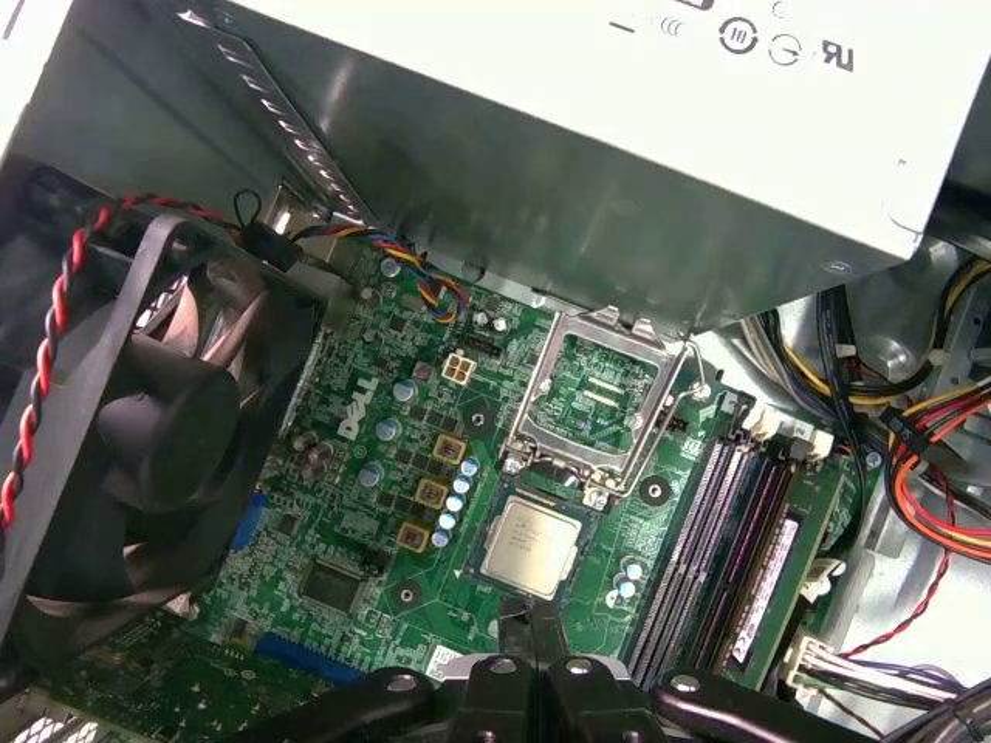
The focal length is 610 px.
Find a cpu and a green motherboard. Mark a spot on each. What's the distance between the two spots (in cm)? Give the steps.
Cpu: at (530, 545), depth ~ 23.6 cm
Green motherboard: at (358, 528), depth ~ 24.3 cm
Difference in the image plane ~ 6.8 cm
Depth difference = 24.3 - 23.6 = 0.7 cm
Distance = sqrt(difference in the image plane**2 + depth difference**2) = sqrt(6.8**2 + 0.7**2) = 6.8 cm
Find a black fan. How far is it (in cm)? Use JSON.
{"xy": [141, 420], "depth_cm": 13.1}
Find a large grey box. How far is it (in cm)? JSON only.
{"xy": [620, 140], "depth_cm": 10.4}
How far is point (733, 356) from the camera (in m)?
0.252
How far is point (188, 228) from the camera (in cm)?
10.9
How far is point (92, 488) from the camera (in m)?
0.129
